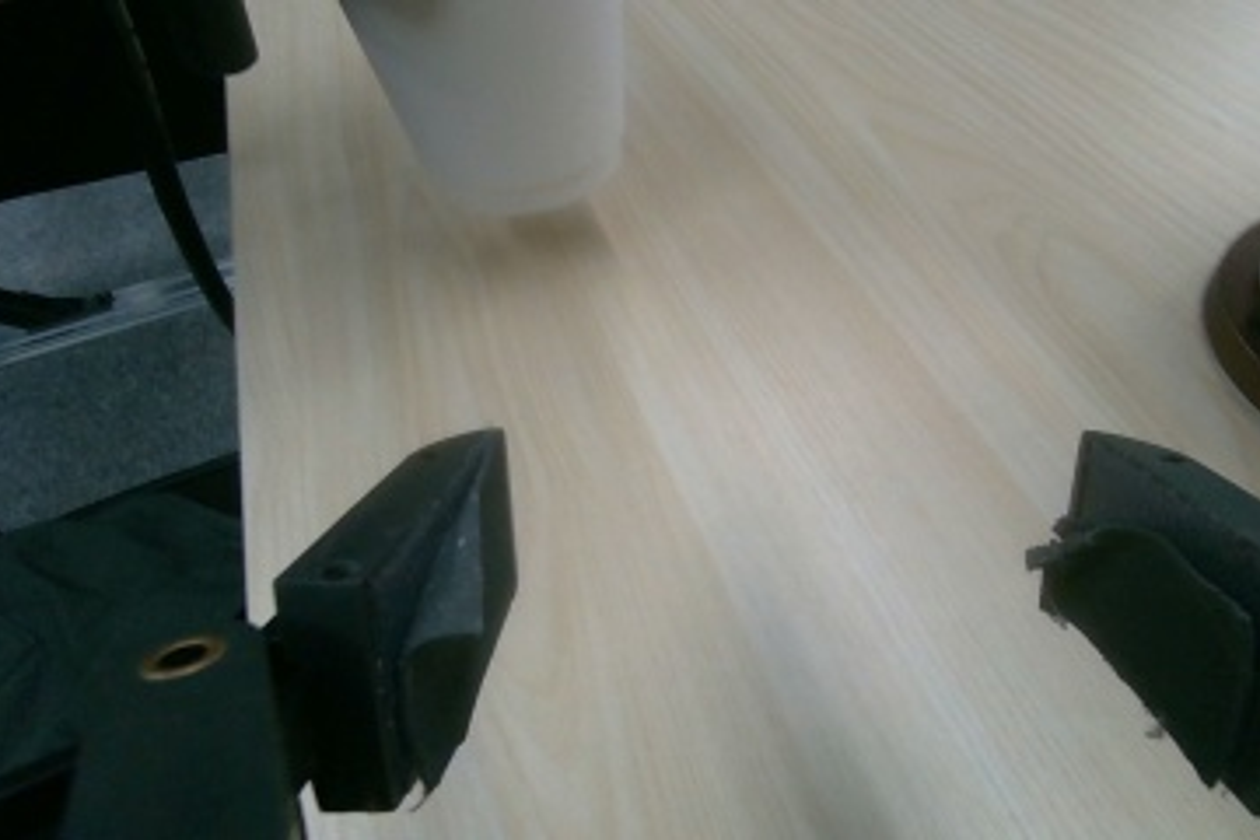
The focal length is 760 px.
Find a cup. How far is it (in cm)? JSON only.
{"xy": [502, 89], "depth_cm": 20.9}
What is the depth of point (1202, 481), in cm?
8.1
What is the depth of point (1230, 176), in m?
0.271
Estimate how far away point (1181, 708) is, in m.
0.076
